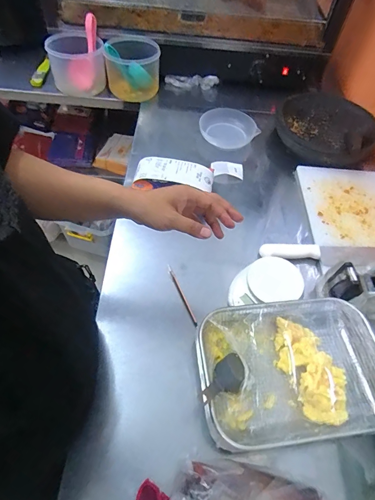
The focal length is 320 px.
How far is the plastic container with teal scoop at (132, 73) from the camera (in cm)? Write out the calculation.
Opposite edges: (132, 35), (132, 102)
Actual size across the view ≈ 21.5 cm
Apparent size = 102 − 35 = 67 px
Distance = focal length × actual size / apparent size = 320 × 21.5 / 67 = 102.7 cm
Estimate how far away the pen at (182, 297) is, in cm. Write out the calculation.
Opposite edges: (168, 268), (197, 327)
Actual size across the view ≈ 12.8 cm
Apparent size = √((197 − 168)² + (327 − 268)²) = 66 px
Distance = focal length × actual size / apparent size = 320 × 12.8 / 66 = 62.1 cm
